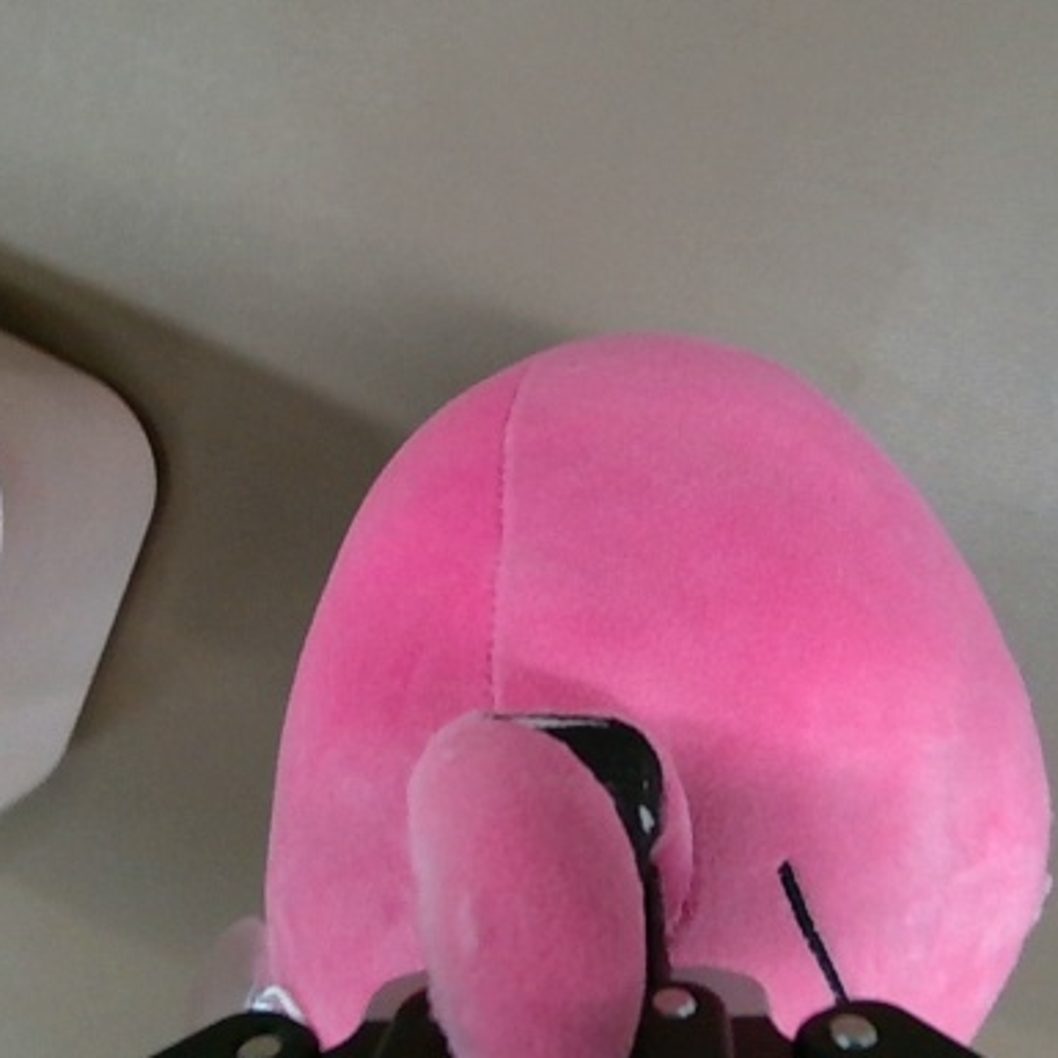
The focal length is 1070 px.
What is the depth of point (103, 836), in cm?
47.4
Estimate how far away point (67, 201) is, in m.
0.433
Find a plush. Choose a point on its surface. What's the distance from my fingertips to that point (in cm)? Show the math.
Where the fingertips would meet: at (582, 921), depth ~ 16.4 cm
Plush: at (526, 930), depth ~ 11.5 cm
Forward = object depth - fingertip depth = 11.5 - 16.4 = -4.9 cm
Right of the fingertips ~ -0.3 cm
Down from the fingertips ~ -1.7 cm
Distance = sqrt(forward**2 + right**2 + down**2) = sqrt((-4.9)**2 + (-0.3)**2 + (-1.7)**2) = 5.2 cm
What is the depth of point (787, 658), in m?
0.196
